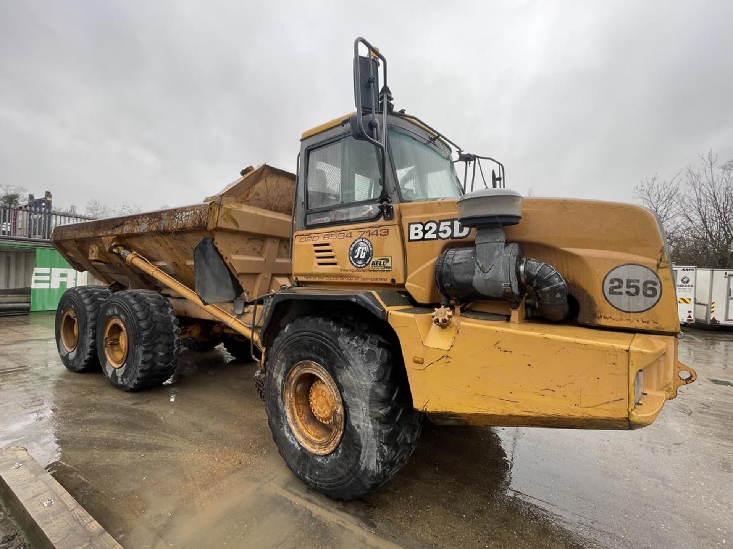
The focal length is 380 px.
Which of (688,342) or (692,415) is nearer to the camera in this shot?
(692,415)

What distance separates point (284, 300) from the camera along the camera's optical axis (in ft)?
10.0

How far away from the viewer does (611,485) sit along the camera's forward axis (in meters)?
2.94

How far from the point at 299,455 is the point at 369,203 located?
6.32ft

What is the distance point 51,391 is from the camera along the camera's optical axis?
4742mm

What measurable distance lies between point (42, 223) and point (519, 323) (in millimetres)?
17743

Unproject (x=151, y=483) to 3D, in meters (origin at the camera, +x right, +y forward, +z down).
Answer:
(-1.58, 2.77, 1.54)

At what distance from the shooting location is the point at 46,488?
95.5 inches

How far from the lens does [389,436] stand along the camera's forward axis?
235cm

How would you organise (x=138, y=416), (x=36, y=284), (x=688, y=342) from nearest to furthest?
(x=138, y=416) → (x=688, y=342) → (x=36, y=284)

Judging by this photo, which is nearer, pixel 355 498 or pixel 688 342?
pixel 355 498

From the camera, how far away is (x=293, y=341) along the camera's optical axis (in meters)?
2.83

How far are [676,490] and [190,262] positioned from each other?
516cm

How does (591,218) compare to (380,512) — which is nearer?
(591,218)

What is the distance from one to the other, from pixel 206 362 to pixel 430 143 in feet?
17.3

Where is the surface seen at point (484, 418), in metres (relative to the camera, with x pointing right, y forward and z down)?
(0.65, 2.09, 0.80)

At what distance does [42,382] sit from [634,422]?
6.60m

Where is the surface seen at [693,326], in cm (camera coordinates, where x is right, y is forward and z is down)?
(1082, 1252, 173)

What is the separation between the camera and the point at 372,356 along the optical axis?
242cm

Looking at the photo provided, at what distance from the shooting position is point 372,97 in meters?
2.45

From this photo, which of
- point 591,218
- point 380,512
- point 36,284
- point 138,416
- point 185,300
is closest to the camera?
point 591,218

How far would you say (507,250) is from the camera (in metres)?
2.09

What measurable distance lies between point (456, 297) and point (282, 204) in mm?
3132
